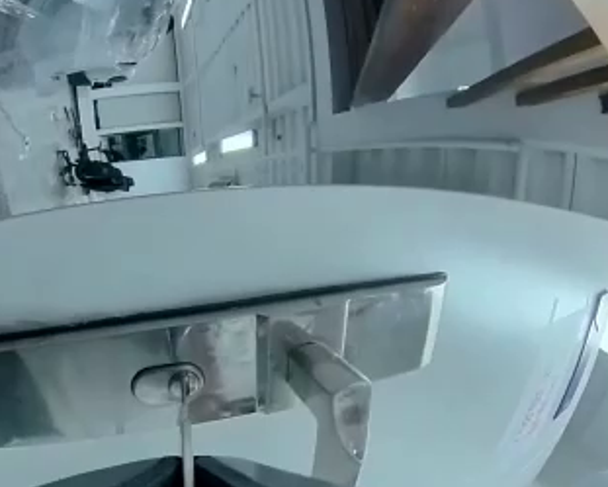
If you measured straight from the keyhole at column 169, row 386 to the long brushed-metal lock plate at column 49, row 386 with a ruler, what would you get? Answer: 6.4 cm
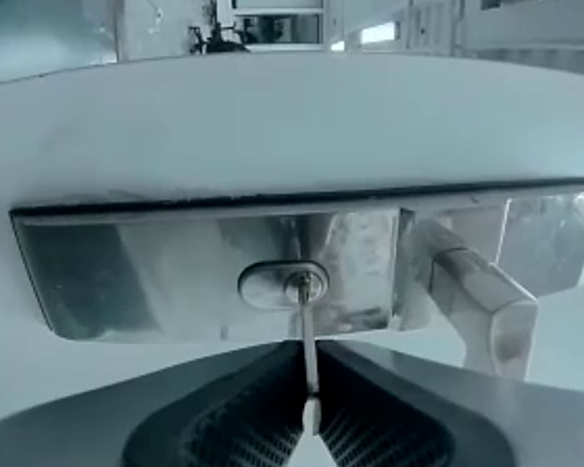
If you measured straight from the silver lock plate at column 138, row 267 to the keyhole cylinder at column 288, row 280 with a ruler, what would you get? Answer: 7.0 cm
